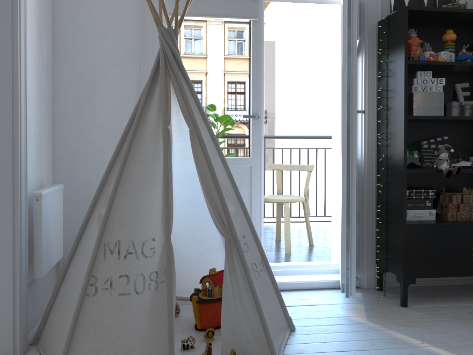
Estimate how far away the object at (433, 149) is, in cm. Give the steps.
Opposite edges: (443, 136), (424, 167)
Real size ≈ 22.5 cm
Size in pixels = √((443 − 424)² + (167 − 136)²) = 36 px
Focal length ≈ 480 px
Distance from the camera = focal length × real size / size in pixels = 480 × 22.5 / 36 = 300.0 cm
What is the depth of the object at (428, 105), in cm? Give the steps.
Opposite edges: (408, 104), (444, 104)
Real size ≈ 21.0 cm
Size in pixels = 444 − 408 = 36 px
Distance from the camera = focal length × real size / size in pixels = 480 × 21.0 / 36 = 280.0 cm
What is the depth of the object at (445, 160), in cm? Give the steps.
Opposite edges: (443, 144), (456, 174)
Real size ≈ 18.5 cm
Size in pixels = √((456 − 443)² + (174 − 144)²) = 33 px
Distance from the camera = focal length × real size / size in pixels = 480 × 18.5 / 33 = 269.1 cm
